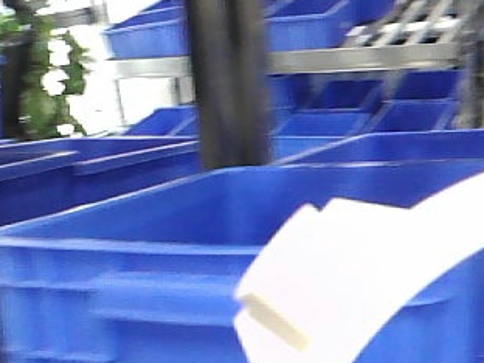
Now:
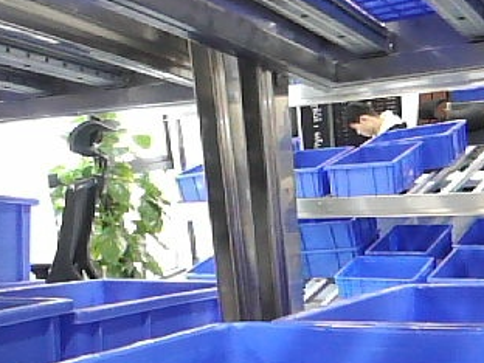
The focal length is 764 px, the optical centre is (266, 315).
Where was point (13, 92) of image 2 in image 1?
out of view
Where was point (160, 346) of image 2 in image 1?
[177, 188]
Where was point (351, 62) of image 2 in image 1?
out of view
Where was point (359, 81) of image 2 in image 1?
out of view
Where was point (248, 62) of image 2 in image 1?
out of view
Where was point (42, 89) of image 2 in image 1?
out of view
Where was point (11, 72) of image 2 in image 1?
out of view
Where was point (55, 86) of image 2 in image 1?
out of view
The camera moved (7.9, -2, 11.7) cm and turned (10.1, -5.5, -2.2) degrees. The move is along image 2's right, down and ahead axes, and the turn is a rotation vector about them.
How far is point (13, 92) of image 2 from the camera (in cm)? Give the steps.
Same point in image 1: out of view, so can't triangulate
Depth ≈ 118.8 cm
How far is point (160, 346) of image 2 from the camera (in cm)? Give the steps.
Same point in image 1: (177, 188)
Lens distortion: small
With the camera's turn undone = (177, 188) rotated by (-10.1, 5.5, 2.2) degrees = (254, 322)
Disparity in x = 254 − 160 = 94 px
Pixels from centre = 254 − 266 = -12 px
Depth = (focal length × move right − pixels from centre × move ahead) ÷ disparity = (764 × 7.9 − (-12) × 11.7) ÷ 94 = (6035.6 − (-140.4)) ÷ 94 = 6176 ÷ 94 = 65.7 cm
